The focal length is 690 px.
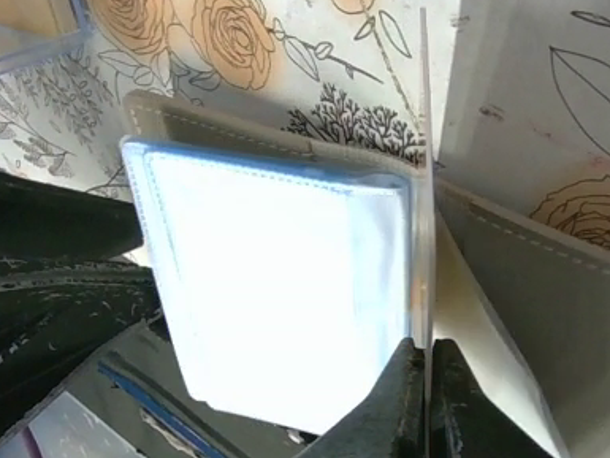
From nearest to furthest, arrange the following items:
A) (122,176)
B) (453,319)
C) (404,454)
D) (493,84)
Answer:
(404,454), (493,84), (453,319), (122,176)

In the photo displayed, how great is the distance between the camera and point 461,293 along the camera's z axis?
0.157 metres

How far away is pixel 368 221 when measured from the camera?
0.538 ft

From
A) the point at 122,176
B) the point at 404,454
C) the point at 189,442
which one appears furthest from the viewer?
the point at 189,442

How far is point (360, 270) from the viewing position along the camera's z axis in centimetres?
17.3

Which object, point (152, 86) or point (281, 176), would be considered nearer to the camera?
point (281, 176)

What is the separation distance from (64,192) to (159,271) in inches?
2.08

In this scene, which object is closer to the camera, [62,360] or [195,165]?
[195,165]

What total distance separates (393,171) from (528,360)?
5.7cm

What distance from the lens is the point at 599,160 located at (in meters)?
0.121

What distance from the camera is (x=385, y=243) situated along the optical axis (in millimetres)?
165

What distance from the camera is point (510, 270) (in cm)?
15.3

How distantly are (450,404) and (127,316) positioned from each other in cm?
14.3

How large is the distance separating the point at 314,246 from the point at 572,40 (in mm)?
83

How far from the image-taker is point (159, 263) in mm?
195

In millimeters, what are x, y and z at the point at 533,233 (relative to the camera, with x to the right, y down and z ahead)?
(49, 1, 141)

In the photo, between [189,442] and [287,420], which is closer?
[287,420]

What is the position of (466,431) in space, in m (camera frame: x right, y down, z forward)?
(0.022, 0.027, 0.088)

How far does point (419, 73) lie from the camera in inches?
5.55

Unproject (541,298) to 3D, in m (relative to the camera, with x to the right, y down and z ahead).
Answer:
(0.054, 0.016, 0.150)

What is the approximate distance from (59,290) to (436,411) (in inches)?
5.37

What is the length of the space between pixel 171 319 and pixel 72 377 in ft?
0.126

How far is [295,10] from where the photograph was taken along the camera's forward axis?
6.18 inches
